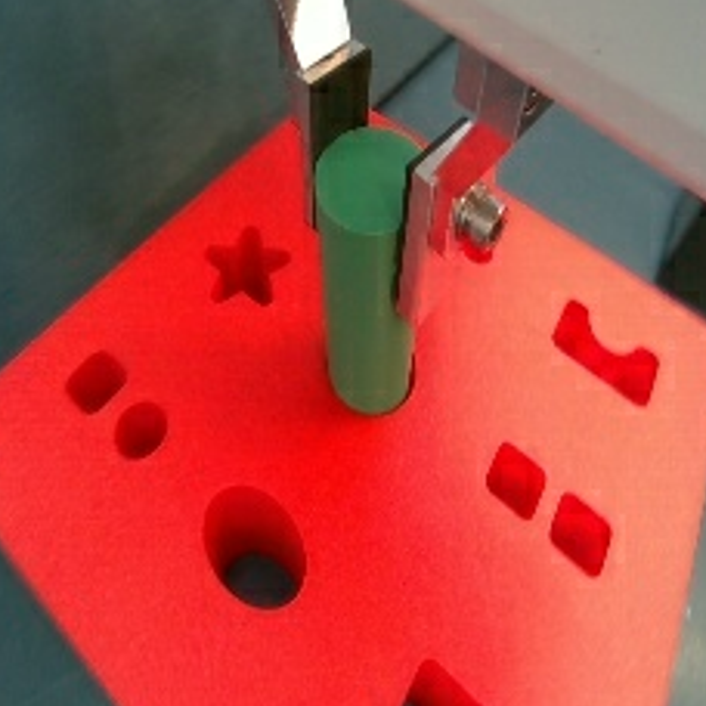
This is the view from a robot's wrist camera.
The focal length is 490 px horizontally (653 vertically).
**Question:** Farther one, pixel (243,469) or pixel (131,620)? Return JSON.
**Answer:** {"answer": "pixel (243,469)"}

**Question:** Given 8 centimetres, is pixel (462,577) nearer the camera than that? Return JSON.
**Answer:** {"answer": false}

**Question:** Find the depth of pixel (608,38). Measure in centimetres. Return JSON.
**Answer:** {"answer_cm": 6.4}

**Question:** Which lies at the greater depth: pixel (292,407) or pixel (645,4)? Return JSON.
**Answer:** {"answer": "pixel (292,407)"}

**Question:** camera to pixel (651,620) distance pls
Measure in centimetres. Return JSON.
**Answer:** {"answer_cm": 15.8}

